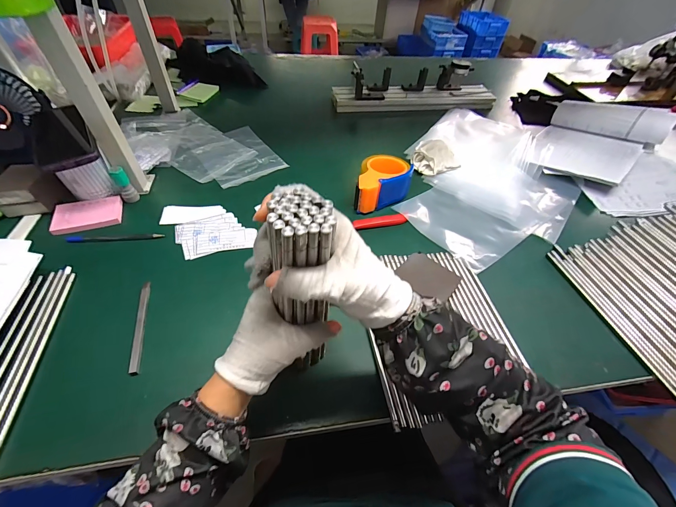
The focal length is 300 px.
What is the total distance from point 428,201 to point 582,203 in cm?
32.9

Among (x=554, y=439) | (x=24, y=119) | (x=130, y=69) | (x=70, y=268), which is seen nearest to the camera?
(x=554, y=439)

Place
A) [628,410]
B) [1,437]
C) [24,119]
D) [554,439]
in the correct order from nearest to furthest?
[554,439], [1,437], [24,119], [628,410]

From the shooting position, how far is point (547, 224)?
56.7 cm

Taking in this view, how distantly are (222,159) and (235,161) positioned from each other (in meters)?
0.029

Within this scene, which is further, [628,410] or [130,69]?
[628,410]

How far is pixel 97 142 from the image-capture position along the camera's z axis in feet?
1.569

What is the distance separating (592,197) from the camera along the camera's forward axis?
633 mm

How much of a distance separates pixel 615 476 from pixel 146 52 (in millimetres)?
959

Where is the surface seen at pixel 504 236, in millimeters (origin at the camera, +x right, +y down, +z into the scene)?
(301, -30, 543)

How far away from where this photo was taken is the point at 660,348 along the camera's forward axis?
0.407 metres

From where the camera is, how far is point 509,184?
2.121 feet

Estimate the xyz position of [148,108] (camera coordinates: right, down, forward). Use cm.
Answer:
(-49.1, -37.7, 77.8)

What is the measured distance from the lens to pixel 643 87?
98.0 centimetres

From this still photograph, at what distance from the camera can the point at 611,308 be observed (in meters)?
0.447

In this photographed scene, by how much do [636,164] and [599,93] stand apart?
520mm

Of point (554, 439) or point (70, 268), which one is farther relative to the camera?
point (70, 268)

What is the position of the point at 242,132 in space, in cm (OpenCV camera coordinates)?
(-23.0, -29.3, 72.4)

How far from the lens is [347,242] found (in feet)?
0.736

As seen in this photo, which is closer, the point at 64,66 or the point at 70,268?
the point at 64,66

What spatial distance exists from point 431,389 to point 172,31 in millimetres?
2882

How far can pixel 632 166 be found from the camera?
25.41 inches

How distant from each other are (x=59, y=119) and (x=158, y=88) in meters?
0.219
